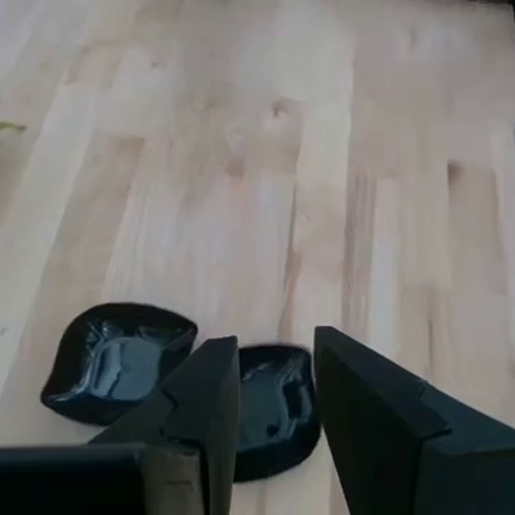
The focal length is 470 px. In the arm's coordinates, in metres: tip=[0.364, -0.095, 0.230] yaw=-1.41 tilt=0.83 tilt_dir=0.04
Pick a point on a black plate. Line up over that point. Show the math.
Black plate: at (128, 341)
Spot straight below the gripper: (200, 445)
Offset right in the image ≈ -0.054 m
Offset up in the image ≈ 0.063 m
Image right, in the arm's axes = (cos(yaw), sin(yaw)) = (cos(-1.41), sin(-1.41)) = (0.160, -0.987)
Image up, in the arm's axes = (-sin(yaw), cos(yaw)) = (0.987, 0.160)
Move = offset right · image right + offset up · image up = -0.054 · (0.160, -0.987) + 0.063 · (0.987, 0.160) = (0.054, 0.063) m
New position = tip + move = (0.364, -0.095) + (0.054, 0.063) = (0.418, -0.032) m
Distance to move = √(0.054² + 0.063²) = 0.083 m
Lined up before the move (within 0.02 m)? 0.083 ≥ 0.02, so no
